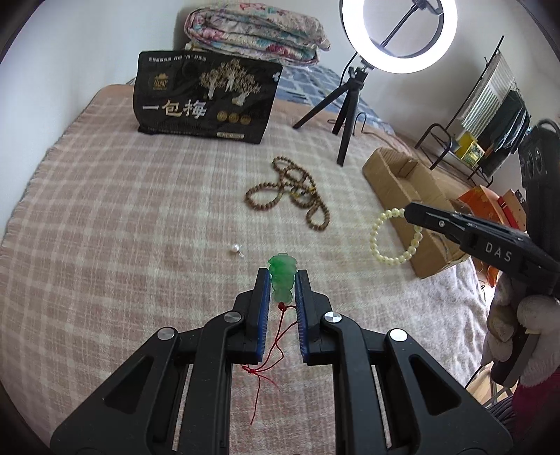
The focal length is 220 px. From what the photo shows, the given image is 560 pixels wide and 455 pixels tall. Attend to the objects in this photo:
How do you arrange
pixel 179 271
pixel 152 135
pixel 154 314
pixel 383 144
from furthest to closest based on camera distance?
pixel 383 144, pixel 152 135, pixel 179 271, pixel 154 314

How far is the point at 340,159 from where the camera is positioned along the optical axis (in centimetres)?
41.6

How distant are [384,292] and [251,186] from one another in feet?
0.783

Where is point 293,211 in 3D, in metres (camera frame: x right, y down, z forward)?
(0.017, -0.012, 0.294)

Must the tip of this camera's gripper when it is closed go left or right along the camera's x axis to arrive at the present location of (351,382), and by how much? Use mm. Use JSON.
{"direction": "right", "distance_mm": 21}

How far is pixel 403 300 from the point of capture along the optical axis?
0.260 m

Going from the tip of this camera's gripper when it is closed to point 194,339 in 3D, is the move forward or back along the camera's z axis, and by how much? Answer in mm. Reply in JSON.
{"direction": "back", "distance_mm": 61}

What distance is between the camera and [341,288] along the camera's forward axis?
24.5cm

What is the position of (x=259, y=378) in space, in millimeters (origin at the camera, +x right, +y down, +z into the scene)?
(-20, 148, 163)

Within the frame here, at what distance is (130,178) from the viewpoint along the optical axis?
0.786 ft

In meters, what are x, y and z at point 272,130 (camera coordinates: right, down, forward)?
(-0.016, -0.181, 0.410)

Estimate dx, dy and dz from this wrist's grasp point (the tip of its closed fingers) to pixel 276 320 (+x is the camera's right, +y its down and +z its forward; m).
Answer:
(-0.004, 0.067, 0.073)

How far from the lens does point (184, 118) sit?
0.302 meters

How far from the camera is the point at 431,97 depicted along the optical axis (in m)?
1.476

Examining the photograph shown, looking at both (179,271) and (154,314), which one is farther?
(179,271)

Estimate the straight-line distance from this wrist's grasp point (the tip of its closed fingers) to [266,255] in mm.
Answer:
114

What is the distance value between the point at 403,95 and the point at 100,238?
7.287ft

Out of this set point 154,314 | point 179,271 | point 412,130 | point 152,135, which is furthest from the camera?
point 412,130

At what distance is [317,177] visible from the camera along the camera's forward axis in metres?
0.359

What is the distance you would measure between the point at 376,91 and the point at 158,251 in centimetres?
199.4

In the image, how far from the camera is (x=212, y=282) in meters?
0.206

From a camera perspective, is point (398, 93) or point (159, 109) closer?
point (159, 109)

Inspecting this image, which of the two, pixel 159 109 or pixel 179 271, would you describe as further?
pixel 159 109

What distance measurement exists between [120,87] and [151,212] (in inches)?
16.92

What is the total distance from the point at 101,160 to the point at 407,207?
40.3 cm

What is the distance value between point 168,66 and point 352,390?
0.390 meters

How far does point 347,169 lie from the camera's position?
40.7 centimetres
